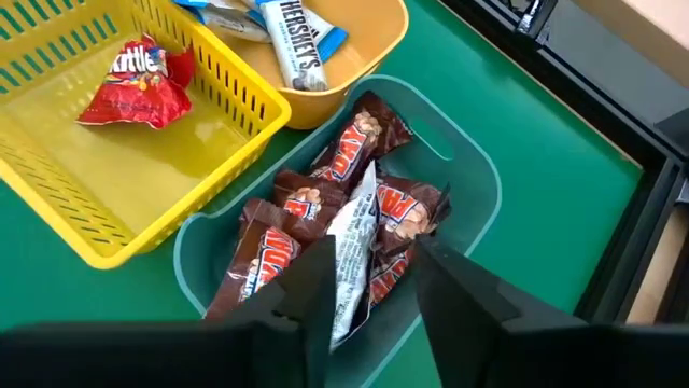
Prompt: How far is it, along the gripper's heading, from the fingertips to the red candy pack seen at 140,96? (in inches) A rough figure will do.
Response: 4 inches

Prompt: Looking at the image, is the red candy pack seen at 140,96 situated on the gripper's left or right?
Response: Left

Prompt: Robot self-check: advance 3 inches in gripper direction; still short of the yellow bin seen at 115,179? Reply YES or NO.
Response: YES

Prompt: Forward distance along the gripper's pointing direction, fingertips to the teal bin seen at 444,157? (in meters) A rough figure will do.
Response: 0.11 meters

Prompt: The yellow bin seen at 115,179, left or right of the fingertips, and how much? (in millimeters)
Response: 145 millimeters to the left

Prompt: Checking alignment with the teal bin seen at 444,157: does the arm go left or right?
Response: Right

